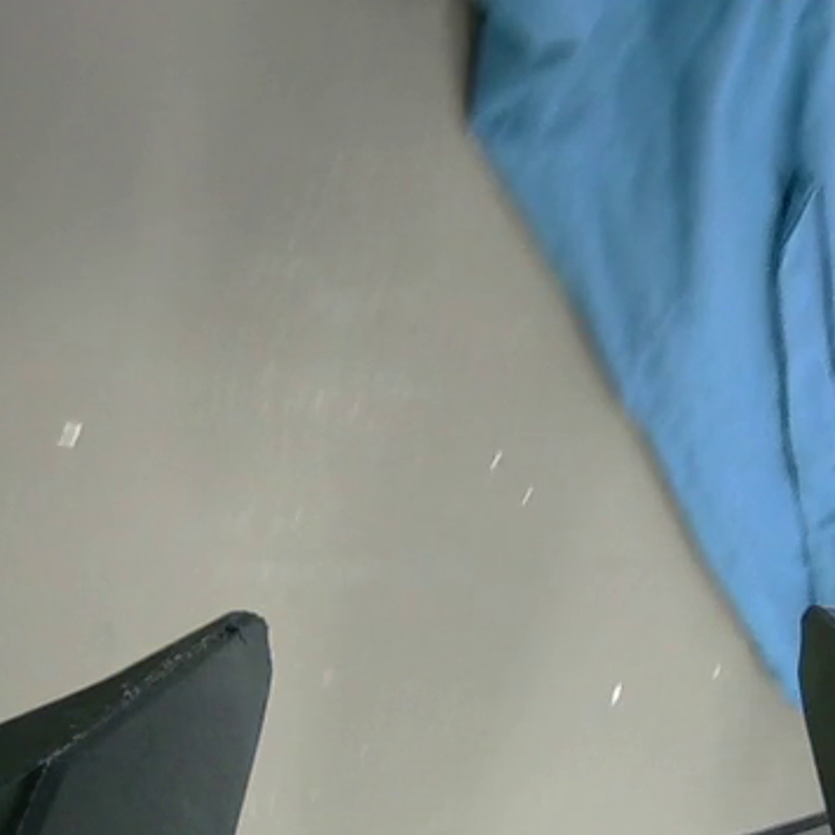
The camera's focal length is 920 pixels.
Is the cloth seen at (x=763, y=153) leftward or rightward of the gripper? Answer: right
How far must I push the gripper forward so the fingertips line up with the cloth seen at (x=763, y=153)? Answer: 0.198 metres
